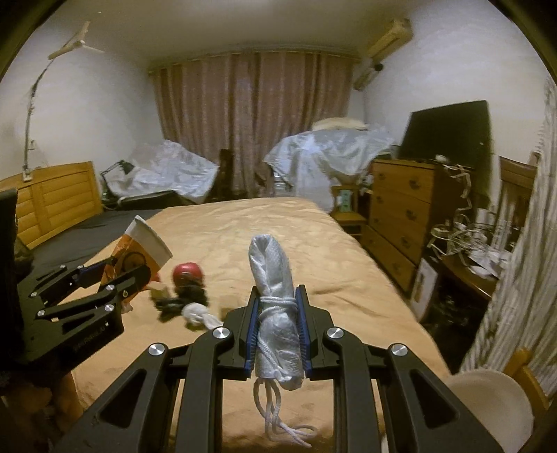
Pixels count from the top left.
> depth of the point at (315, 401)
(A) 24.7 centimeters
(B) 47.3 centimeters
A
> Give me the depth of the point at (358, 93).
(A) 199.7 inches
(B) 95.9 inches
B
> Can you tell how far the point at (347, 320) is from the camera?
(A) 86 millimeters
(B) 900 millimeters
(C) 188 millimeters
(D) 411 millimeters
D
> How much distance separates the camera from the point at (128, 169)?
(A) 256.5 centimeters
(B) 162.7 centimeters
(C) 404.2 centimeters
B
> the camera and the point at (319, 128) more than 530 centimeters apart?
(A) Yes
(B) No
B
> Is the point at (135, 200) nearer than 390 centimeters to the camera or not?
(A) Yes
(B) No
A
